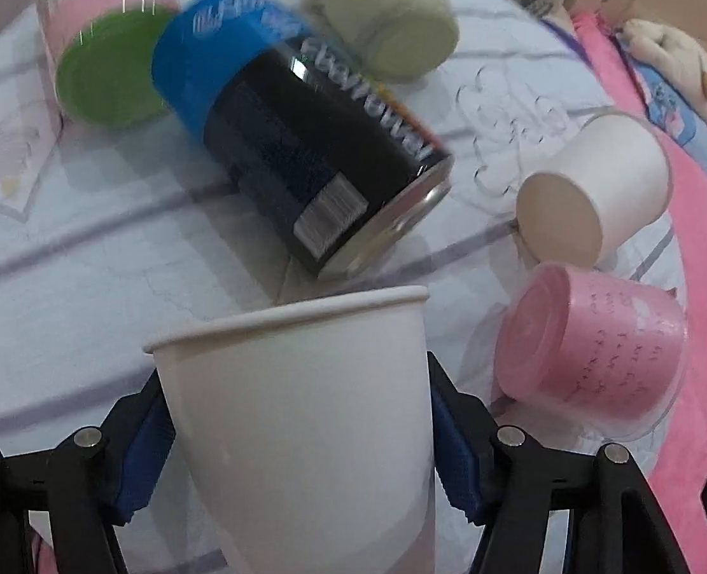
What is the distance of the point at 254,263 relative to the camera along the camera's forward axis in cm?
14.1

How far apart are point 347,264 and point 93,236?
0.10 meters

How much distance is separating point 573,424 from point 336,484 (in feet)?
0.47

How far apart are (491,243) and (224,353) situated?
14.6 cm

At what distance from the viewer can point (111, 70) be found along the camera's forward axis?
11.0cm

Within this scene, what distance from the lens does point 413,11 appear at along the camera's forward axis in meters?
0.16

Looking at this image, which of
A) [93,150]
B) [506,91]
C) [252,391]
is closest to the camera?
[252,391]

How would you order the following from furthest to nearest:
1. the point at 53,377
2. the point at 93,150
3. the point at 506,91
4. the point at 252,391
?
the point at 506,91 → the point at 93,150 → the point at 53,377 → the point at 252,391

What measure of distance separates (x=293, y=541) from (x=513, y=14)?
44.1 cm

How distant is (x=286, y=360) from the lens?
0.228ft

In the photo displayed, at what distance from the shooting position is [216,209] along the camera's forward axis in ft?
0.47

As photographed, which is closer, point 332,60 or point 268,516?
point 268,516

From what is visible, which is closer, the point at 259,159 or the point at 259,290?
the point at 259,159

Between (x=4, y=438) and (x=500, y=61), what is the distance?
36.7cm

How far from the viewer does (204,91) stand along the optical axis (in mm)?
111

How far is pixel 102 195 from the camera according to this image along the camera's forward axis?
0.424ft

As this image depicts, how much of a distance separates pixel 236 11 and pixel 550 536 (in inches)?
9.82

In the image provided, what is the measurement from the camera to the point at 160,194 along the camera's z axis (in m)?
0.14

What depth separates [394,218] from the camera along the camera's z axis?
0.11 metres

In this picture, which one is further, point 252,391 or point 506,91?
point 506,91

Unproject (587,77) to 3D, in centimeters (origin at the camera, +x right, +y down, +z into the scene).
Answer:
(24.5, -20.0, 30.2)

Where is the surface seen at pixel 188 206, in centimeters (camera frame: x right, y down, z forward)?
(-6.4, -3.1, 14.0)

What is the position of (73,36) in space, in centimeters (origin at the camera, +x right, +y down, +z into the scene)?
(-9.5, -8.7, 8.9)
